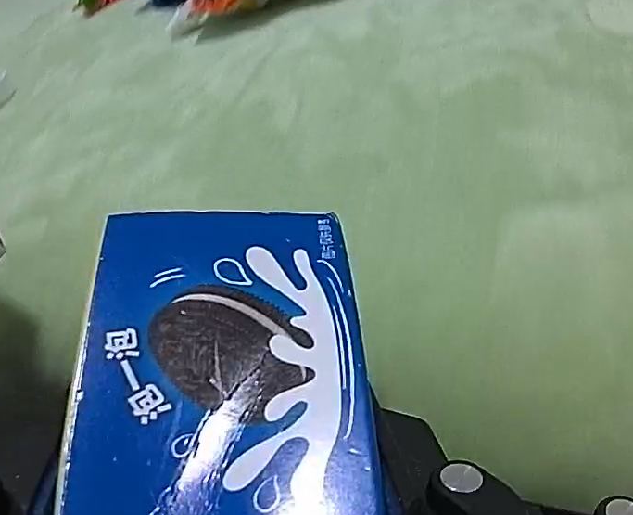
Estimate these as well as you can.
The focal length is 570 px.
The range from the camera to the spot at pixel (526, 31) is 23.2 cm.
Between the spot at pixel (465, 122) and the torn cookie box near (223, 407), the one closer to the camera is the torn cookie box near (223, 407).
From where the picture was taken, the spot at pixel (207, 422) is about 8.7 cm away.
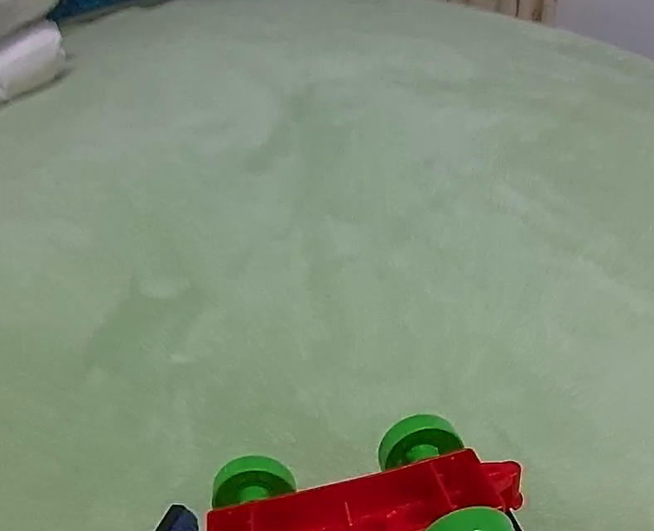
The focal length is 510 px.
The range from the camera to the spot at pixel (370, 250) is 25.0 cm.
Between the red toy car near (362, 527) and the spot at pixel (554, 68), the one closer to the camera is the red toy car near (362, 527).
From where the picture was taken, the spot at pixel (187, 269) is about 23.9 cm away.
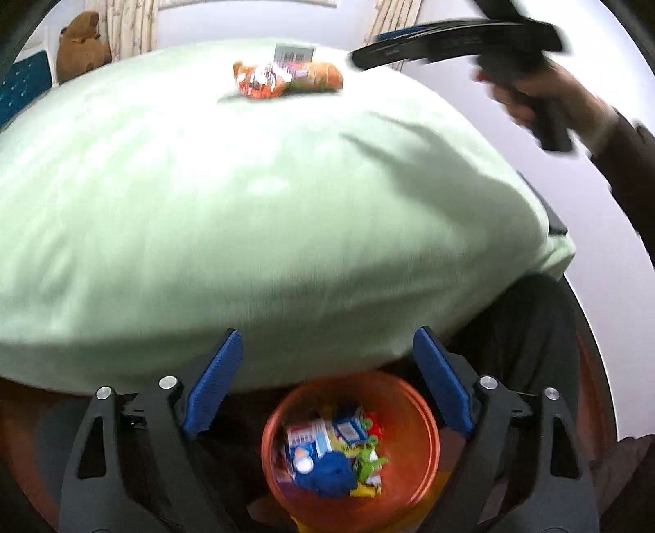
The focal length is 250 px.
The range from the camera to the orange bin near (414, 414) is 29.6 cm.
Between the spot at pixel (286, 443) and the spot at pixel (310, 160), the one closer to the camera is the spot at pixel (310, 160).
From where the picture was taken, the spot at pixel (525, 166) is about 108.8 cm away.
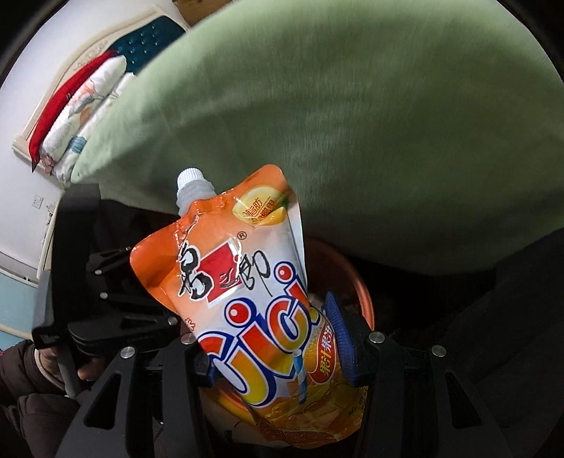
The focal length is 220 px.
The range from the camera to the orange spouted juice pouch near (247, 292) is 7.0 cm.
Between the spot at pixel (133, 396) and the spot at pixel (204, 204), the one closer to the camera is the spot at pixel (133, 396).
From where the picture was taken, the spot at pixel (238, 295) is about 7.0 cm away.
